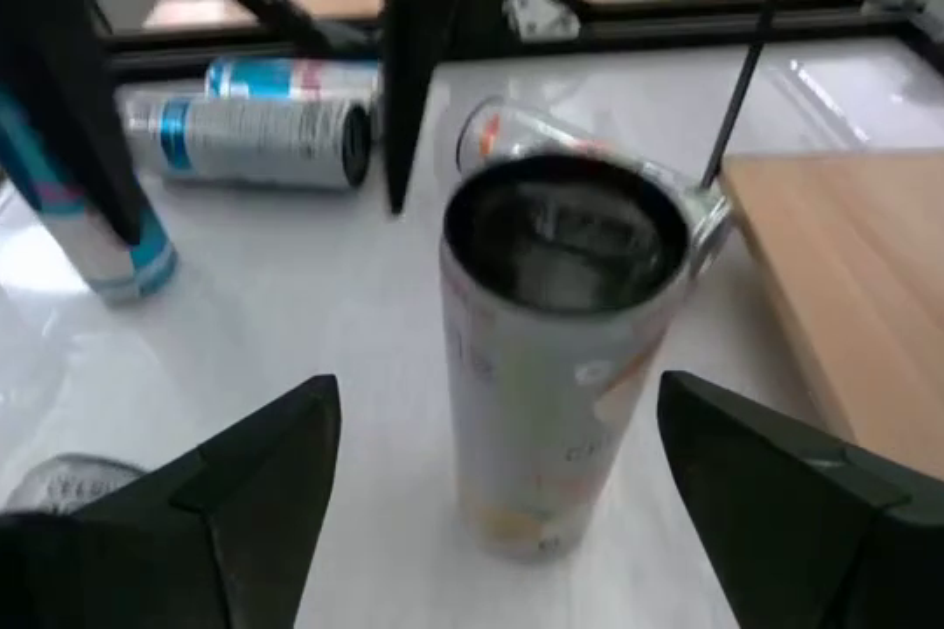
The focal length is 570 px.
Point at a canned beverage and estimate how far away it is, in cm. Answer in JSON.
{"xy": [574, 254], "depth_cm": 12.8}
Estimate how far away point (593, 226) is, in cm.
13.2
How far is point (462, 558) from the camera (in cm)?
22.8
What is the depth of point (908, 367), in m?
0.223
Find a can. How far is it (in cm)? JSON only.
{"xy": [275, 142], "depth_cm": 34.9}
